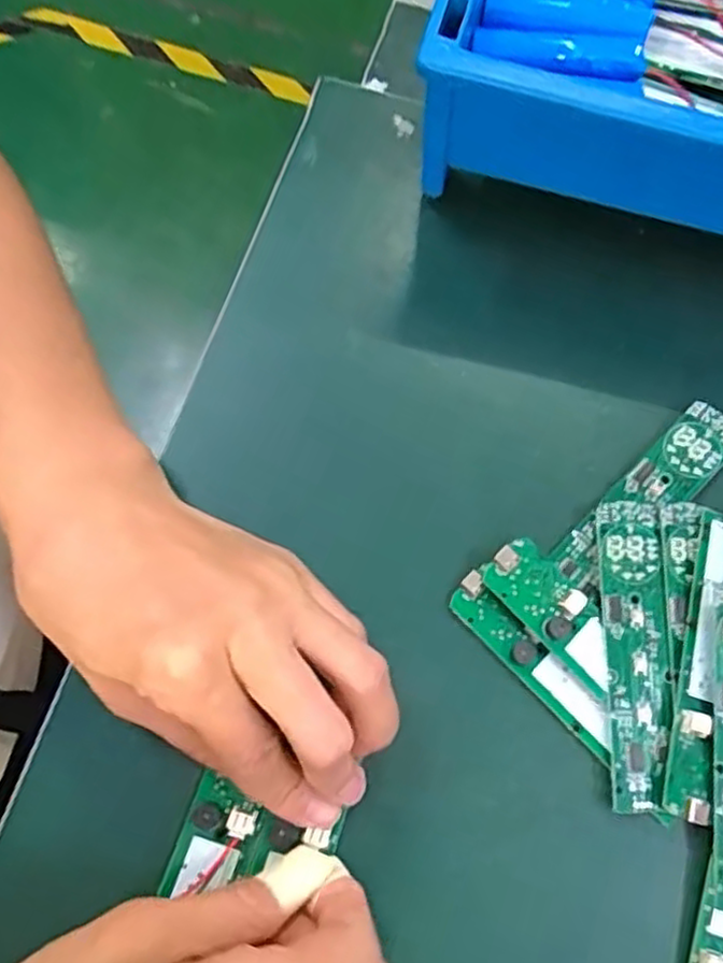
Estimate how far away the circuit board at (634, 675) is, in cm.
28.5
